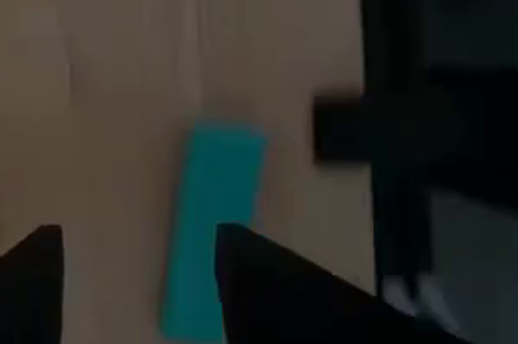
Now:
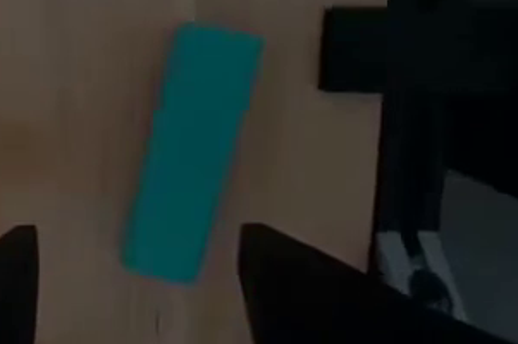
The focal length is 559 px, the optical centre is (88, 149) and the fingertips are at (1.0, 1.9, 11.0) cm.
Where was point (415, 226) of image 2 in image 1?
[413, 270]
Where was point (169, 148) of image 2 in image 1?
[193, 232]
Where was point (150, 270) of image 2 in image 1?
[185, 336]
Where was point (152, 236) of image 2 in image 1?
[185, 306]
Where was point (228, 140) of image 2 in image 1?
[243, 220]
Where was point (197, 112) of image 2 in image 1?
[214, 199]
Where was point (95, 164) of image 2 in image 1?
[128, 247]
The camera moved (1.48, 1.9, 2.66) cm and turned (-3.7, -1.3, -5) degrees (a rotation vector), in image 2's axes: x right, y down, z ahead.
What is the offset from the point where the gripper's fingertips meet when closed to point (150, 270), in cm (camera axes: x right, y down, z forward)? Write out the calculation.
Match in image 1: (185, 336)
Lens distortion: small
With the camera's turn undone = (185, 336) rotated by (3.7, 1.3, 5) degrees = (181, 305)
Parallax in y = 305 - 270 = 35 px
Pixels from centre = 305 - 149 = 156 px
Depth = (focal length · move down - pixels from centre · move ahead) / parallax = (559 · 1.9 - 156 · 2.66) / 35 = (1062.1 - 414.96) / 35 = 647.14 / 35 = 18.5 cm
Right of the camera = (x - centre x) · depth / focal length = (150 - 88) · 18.5 / 559 = 2.1 cm
Down from the camera = (y - centre y) · depth / focal length = (270 - 149) · 18.5 / 559 = 4.0 cm
From the fingertips = (right, down, depth) - fingertips = (2.1, 4.0, 18.5) - (1.0, 1.9, 11.0) = (1.1, 2.1, 7.5) cm
If I closed now, would that point be between the fingertips? no
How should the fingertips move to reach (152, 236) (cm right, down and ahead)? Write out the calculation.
Match in image 1: (185, 306)
Lens distortion: small
With the camera's turn undone = (185, 306) rotated by (3.7, 1.3, 5) degrees = (184, 277)
Parallax in y = 277 - 236 = 41 px
Pixels from centre = 277 - 149 = 128 px
Depth = (focal length · move down - pixels from centre · move ahead) / parallax = (559 · 1.9 - 128 · 2.66) / 41 = (1062.1 - 340.48) / 41 = 721.62 / 41 = 17.6 cm
Right of the camera = (x - centre x) · depth / focal length = (152 - 88) · 17.6 / 559 = 2.0 cm
Down from the camera = (y - centre y) · depth / focal length = (236 - 149) · 17.6 / 559 = 2.7 cm
From the fingertips = (right, down, depth) - fingertips = (2.0, 2.7, 17.6) - (1.0, 1.9, 11.0) = (1.0, 0.8, 6.6) cm
If I closed now, would that point be between the fingertips? no
